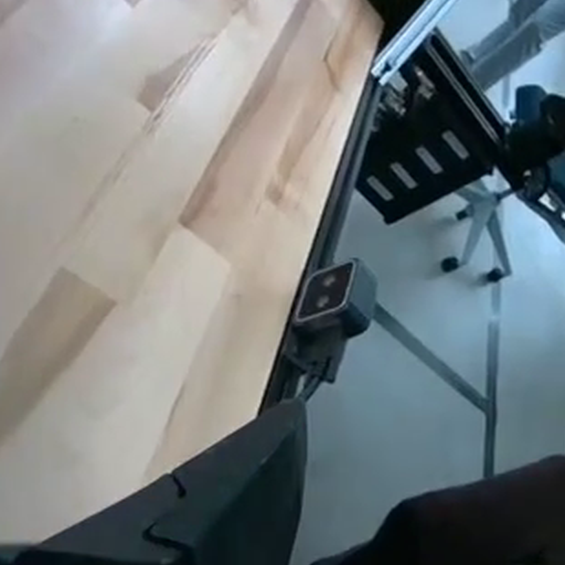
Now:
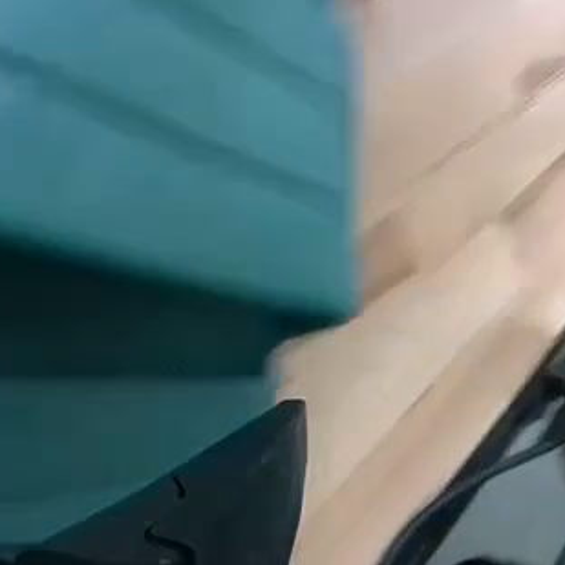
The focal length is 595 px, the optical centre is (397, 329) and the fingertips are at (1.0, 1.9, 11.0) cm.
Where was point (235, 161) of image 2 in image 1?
out of view
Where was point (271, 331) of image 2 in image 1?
out of view
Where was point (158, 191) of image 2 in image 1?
out of view
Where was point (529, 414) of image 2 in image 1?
[295, 365]
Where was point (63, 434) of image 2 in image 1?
out of view
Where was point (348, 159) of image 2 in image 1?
out of view
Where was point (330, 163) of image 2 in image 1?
out of view
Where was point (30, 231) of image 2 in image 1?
out of view
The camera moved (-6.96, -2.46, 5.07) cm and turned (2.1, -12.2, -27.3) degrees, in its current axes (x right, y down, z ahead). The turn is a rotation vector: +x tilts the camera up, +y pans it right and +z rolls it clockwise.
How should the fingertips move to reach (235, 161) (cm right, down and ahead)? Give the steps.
In image 1: out of view, so can't triangulate
Estimated depth ≈ 12.4 cm
Right of the camera = (x − centre x) × depth / focal length = (235 − 397) × 12.4 / 595 = -3.4 cm
Down from the camera = (y − centre y) × depth / focal length = (161 − 329) × 12.4 / 595 = -3.5 cm
From the fingertips = (right, down, depth) − fingertips = (-3.4, -3.5, 12.4) − (1.0, 1.9, 11.0) = (-4.4, -5.4, 1.4) cm
Is that point where the fingertips would close? no
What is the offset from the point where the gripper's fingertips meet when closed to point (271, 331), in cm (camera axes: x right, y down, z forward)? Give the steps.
In image 1: out of view, so can't triangulate
Estimated depth ≈ 15.6 cm
Right of the camera = (x − centre x) × depth / focal length = (271 − 397) × 15.6 / 595 = -3.3 cm
Down from the camera = (y − centre y) × depth / focal length = (331 − 329) × 15.6 / 595 = 0.1 cm
From the fingertips = (right, down, depth) − fingertips = (-3.3, 0.1, 15.6) − (1.0, 1.9, 11.0) = (-4.3, -1.8, 4.6) cm
Is that point where the fingertips would close? no
